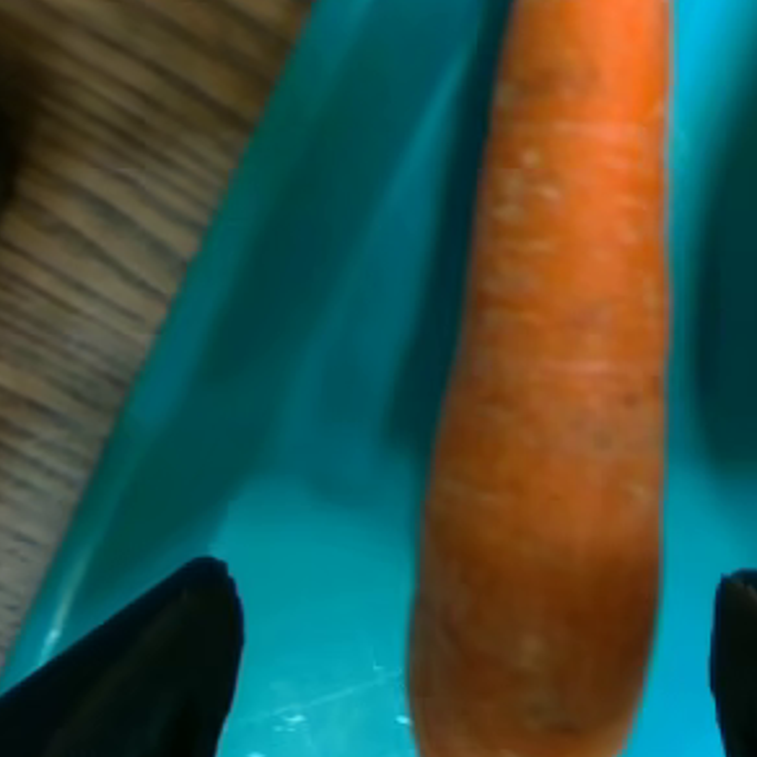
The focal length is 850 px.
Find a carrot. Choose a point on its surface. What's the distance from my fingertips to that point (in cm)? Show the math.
Where the fingertips would meet: pixel (471, 603), depth ~ 9.5 cm
Carrot: pixel (537, 592), depth ~ 8.5 cm
Ahead = object depth - fingertip depth = 8.5 - 9.5 = -1.0 cm
Right of the fingertips ~ 0.7 cm
Down from the fingertips ~ -0.5 cm
Straight-line distance = sqrt(ahead**2 + right**2 + down**2) = sqrt((-1.0)**2 + 0.7**2 + (-0.5)**2) = 1.3 cm
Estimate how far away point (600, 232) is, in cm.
9.1
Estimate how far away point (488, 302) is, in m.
0.09
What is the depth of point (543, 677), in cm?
8.4
